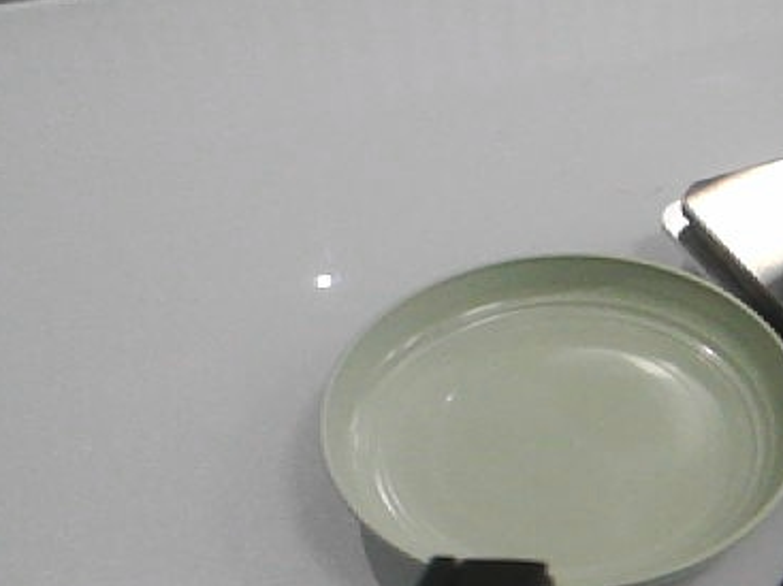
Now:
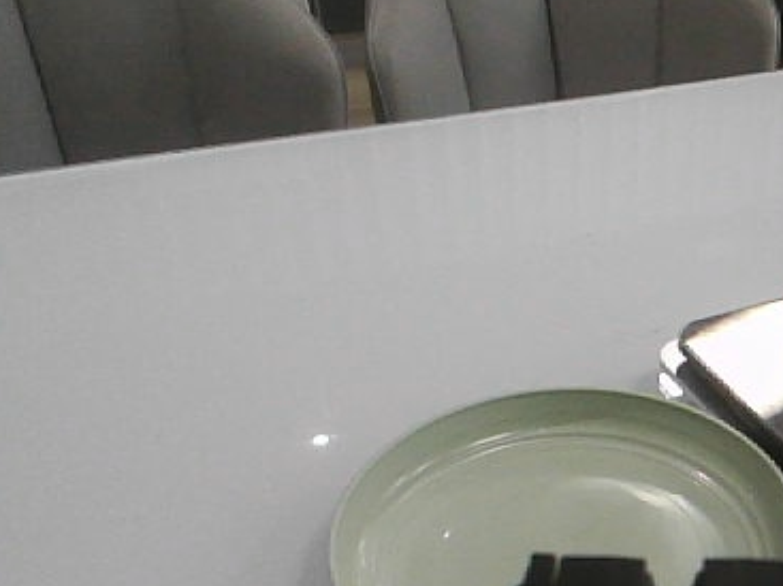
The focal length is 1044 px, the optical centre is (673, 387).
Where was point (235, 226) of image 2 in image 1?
[211, 67]
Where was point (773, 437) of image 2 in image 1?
[778, 309]
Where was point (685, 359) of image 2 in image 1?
[688, 222]
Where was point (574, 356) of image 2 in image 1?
[573, 216]
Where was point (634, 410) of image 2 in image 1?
[635, 278]
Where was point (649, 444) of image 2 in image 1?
[650, 313]
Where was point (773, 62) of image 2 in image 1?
out of view
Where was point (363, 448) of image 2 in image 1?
[354, 314]
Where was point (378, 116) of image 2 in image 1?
out of view
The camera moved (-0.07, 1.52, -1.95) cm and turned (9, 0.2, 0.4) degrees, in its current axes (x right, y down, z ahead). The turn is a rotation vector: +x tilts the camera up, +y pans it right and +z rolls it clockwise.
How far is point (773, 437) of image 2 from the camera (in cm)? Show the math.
In image 1: (778, 309)
Lens distortion: small
With the camera's turn undone = (778, 309) rotated by (-9, -0.2, -0.4) degrees = (774, 473)
Disparity in y = 473 − 437 = 36 px
Pixels from centre = 473 − 387 = 86 px
Depth = (focal length × move down − pixels from centre × move ahead) ÷ disparity = (1044 × 1.52 − 86 × (-1.95)) ÷ 36 = (1586.88 − (-167.7)) ÷ 36 = 1754.58 ÷ 36 = 48.7 cm
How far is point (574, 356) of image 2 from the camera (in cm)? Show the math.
In image 1: (573, 216)
Lens distortion: small
With the camera's turn undone = (573, 216) rotated by (-9, -0.2, -0.4) degrees = (570, 382)
Disparity in y = 382 − 356 = 26 px
Pixels from centre = 382 − 387 = -5 px
Depth = (focal length × move down − pixels from centre × move ahead) ÷ disparity = (1044 × 1.52 − (-5) × (-1.95)) ÷ 26 = (1586.88 − 9.75) ÷ 26 = 1577.13 ÷ 26 = 60.7 cm
